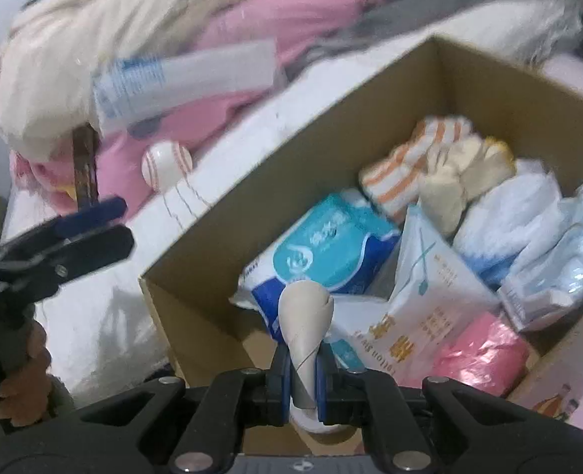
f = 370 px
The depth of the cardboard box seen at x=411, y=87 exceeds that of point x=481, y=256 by 45 mm.
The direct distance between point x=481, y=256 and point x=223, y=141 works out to 299 mm.
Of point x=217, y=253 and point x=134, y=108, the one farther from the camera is point x=134, y=108.
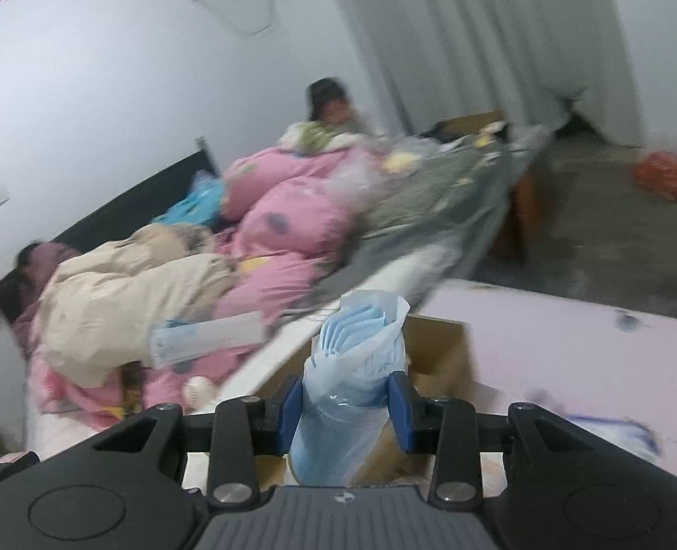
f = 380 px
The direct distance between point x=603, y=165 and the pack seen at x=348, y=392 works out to 2633 mm.
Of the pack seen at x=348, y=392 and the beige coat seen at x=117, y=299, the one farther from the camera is the beige coat.
